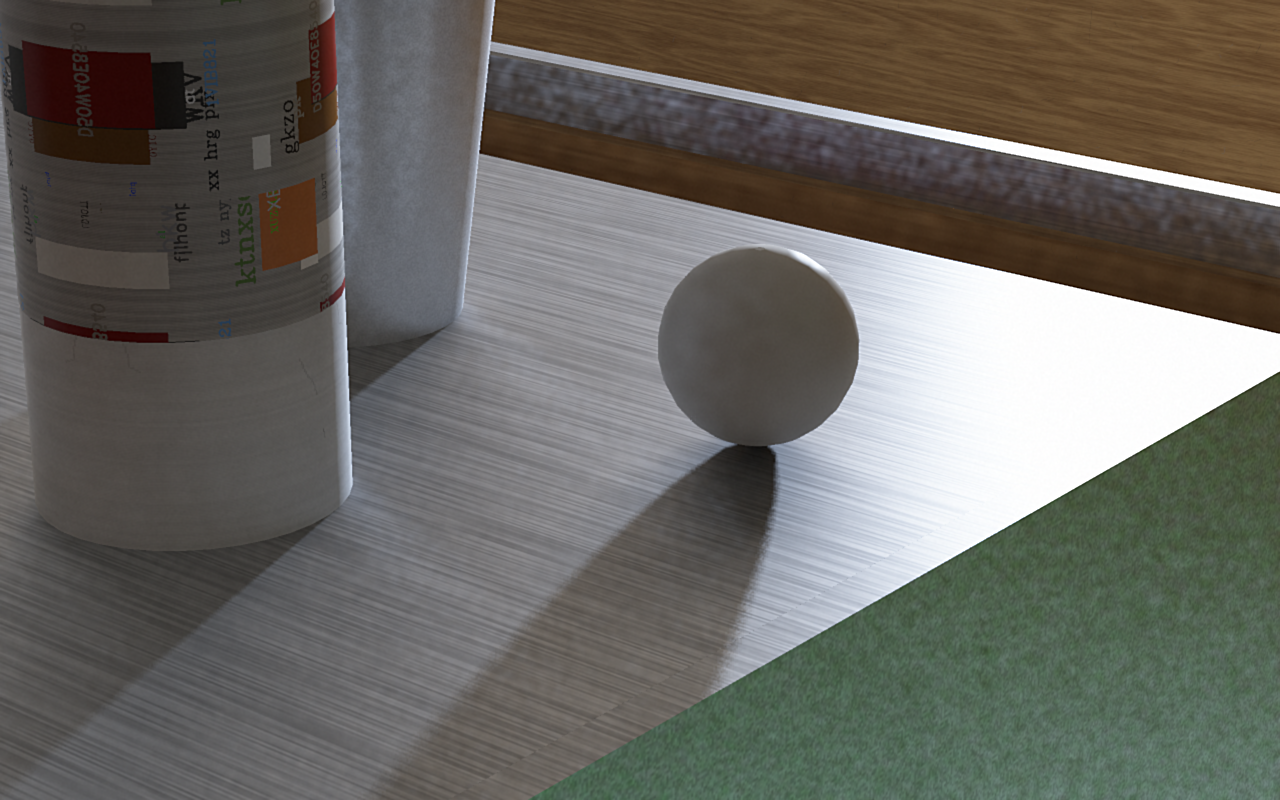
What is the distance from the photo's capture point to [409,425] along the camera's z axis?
1.869 ft

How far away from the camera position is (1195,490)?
1.900 feet

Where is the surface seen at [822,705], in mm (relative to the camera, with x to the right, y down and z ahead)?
(31, 52, 482)

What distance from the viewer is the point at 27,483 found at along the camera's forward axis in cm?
54.1

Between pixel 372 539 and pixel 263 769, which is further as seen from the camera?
pixel 372 539

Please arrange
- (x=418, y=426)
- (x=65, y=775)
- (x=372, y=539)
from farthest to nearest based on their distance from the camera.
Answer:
(x=418, y=426) > (x=372, y=539) > (x=65, y=775)

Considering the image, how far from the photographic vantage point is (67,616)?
0.484 meters

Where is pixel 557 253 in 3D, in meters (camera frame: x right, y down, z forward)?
(-0.020, -0.035, 0.678)

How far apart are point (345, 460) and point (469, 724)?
3.87 inches

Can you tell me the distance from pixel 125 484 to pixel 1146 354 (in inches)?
9.00

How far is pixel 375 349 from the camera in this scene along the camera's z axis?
0.613m

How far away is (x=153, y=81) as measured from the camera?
0.480 meters

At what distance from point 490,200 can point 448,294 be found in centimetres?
10.0

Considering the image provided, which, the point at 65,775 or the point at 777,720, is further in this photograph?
the point at 777,720

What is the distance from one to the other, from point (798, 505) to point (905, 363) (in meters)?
0.084

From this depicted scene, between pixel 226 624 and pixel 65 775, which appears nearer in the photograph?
pixel 65 775

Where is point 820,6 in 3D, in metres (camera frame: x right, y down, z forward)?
(0.267, -0.582, 4.160)

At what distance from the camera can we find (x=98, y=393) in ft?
1.647

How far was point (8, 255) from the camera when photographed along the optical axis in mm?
677

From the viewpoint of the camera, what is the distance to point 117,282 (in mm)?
493

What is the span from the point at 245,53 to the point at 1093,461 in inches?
7.26

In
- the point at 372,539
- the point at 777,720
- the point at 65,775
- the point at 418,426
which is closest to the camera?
the point at 65,775

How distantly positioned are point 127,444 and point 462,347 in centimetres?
12.4
